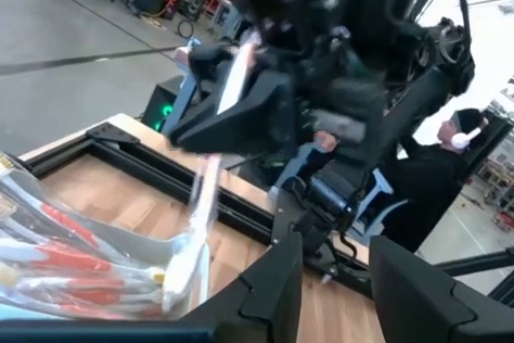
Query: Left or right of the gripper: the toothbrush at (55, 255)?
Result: left
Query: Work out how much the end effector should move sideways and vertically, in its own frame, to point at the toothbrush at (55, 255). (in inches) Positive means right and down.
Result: [-7.7, 3.1]
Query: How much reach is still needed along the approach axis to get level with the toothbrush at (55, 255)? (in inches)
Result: 5.2
